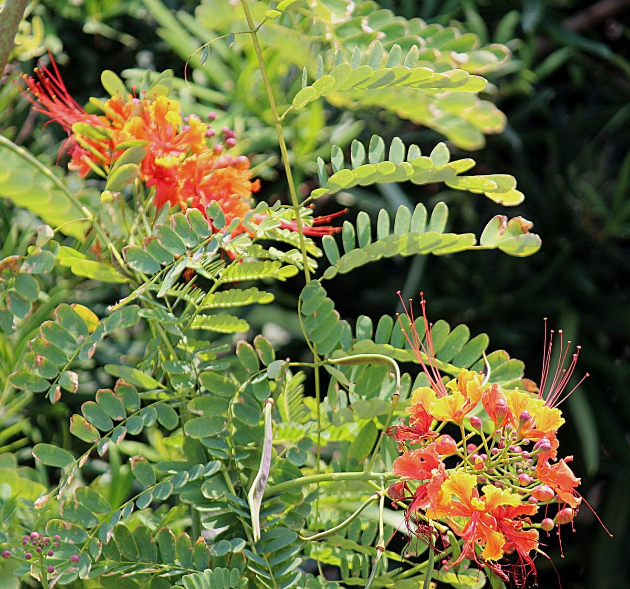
Operator: Has the surface at [209, 445] got more than 30 cm of space between it and the camera? Answer yes or no.
Robot: yes
Operator: Depth to the flower cluster at [164, 141], please. I need it in cm. Just the number.
Robot: 58.5
Operator: camera to the long red filament at [422, 346] distance pls
I need it in cm. Just the number.
Robot: 54.8
Operator: The magenta bud cluster at [40, 548] is how far from the camera in cm? Just the number.
Robot: 52.2
Operator: Estimate the distance that separates the surface at [209, 445] and the magenta bud cluster at [40, 548]. I need it in cm. Just the number.
Robot: 8.7
Operator: Tell me the distance from the camera to the surface at [204, 166]. I need it in cm. Just the number.
Robot: 59.7
Operator: What's the distance from my viewpoint to the surface at [203, 459] in cm? Just the number.
Robot: 56.0
